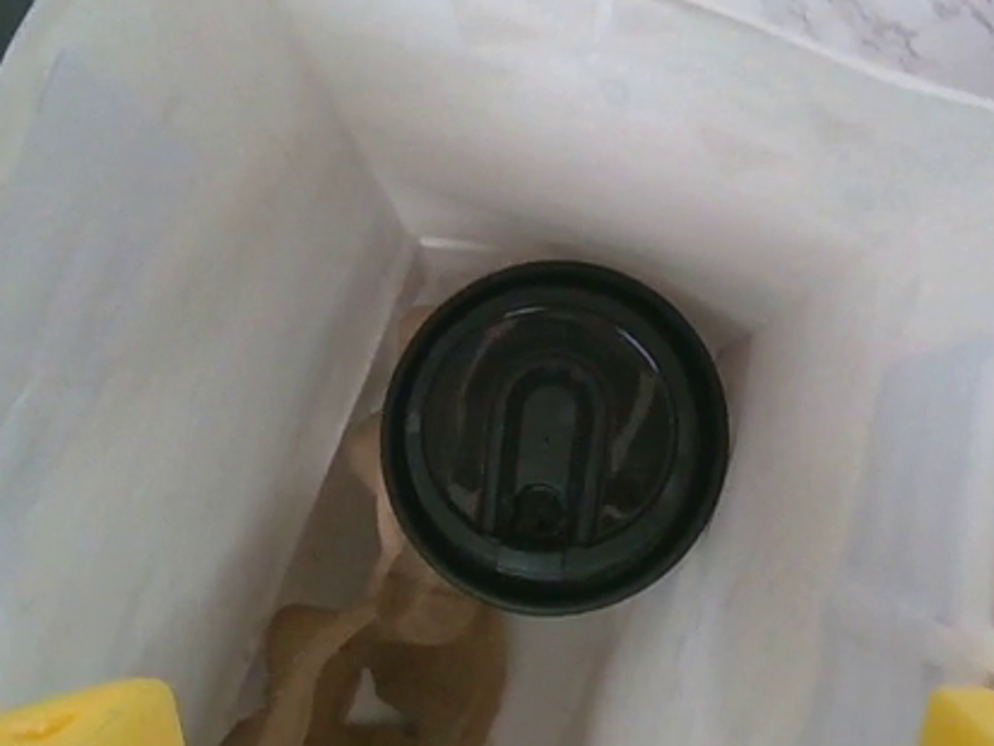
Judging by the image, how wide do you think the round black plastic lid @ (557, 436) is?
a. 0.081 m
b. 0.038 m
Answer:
a. 0.081 m
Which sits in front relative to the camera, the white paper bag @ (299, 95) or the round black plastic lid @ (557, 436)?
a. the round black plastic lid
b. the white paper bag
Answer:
b. the white paper bag
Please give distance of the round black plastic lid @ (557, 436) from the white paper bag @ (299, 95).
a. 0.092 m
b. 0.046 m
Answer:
a. 0.092 m
